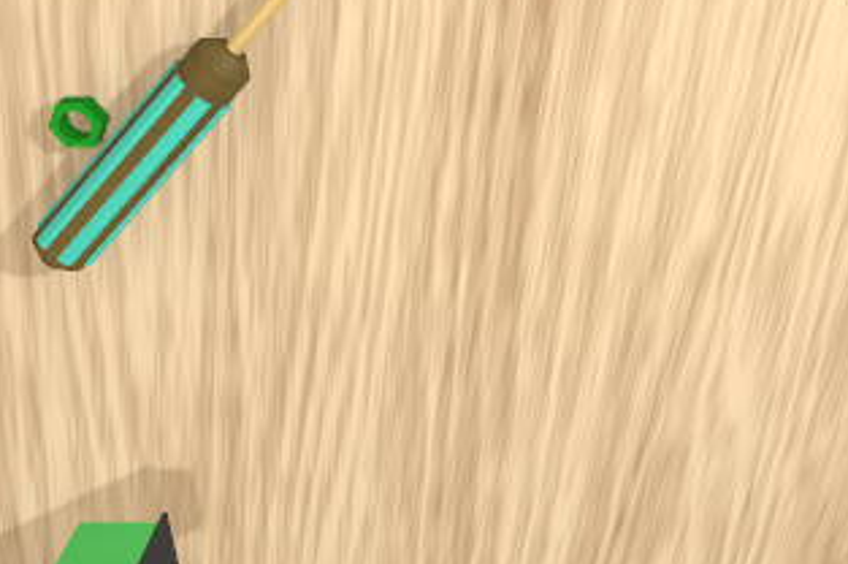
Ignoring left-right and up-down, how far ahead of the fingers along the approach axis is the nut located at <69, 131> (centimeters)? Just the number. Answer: 10.0
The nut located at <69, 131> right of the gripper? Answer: No.
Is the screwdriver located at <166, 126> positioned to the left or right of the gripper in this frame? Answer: left
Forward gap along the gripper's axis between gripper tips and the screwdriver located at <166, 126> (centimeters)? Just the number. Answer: 9.1
